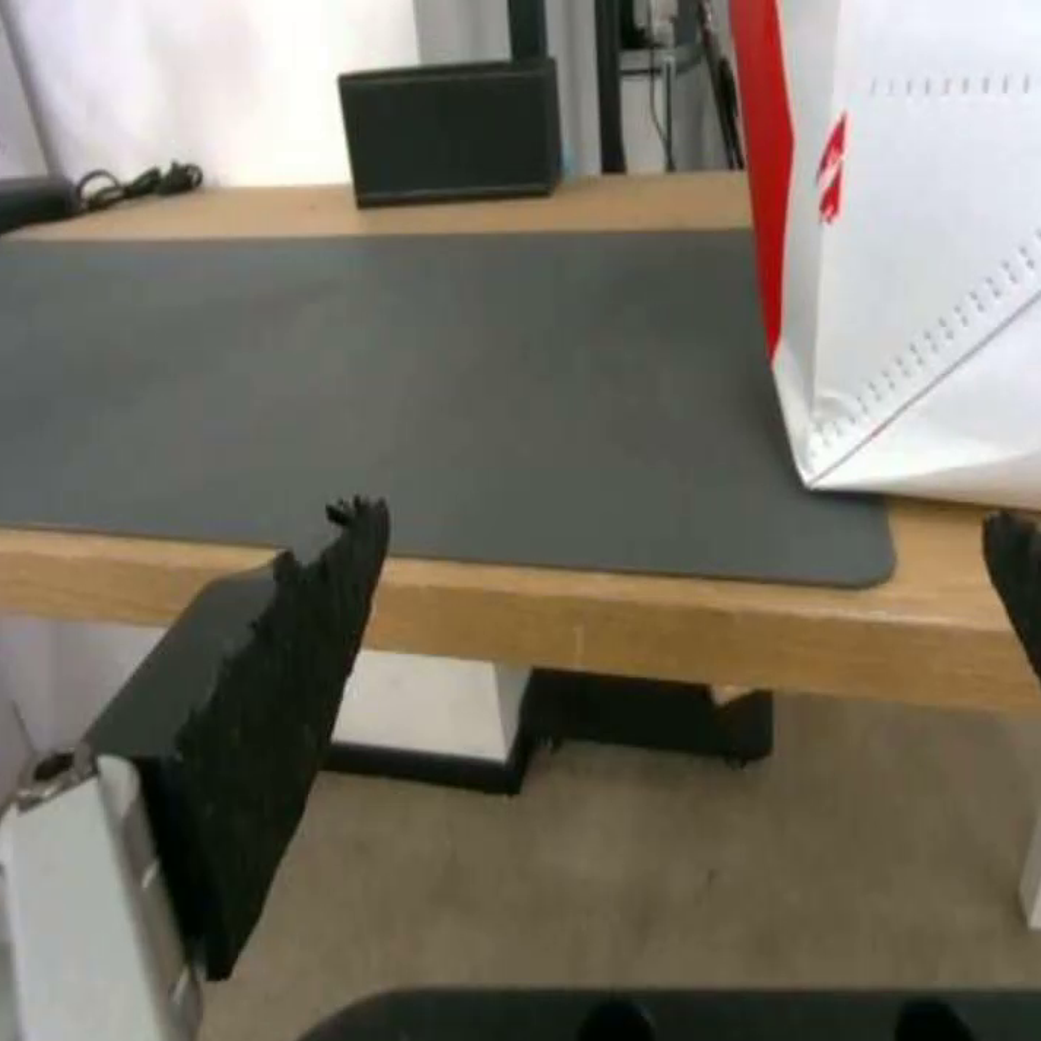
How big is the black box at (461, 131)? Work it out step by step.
Physical size ≈ 20.8 cm
Edges: (348, 140), (558, 125)
Size in pixels = √((558 − 348)² + (140 − 125)²) = 211 px
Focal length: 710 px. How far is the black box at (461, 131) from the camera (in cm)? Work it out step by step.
Distance = focal length × physical size ÷ size in pixels = 710 × 20.8 ÷ 211 = 70.0 cm
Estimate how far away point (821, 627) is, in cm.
20.6
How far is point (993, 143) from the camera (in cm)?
19.0
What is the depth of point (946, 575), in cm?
21.2
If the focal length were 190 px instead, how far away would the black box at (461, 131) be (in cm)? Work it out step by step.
Distance = focal length × physical size ÷ size in pixels = 190 × 20.8 ÷ 211 = 18.7 cm
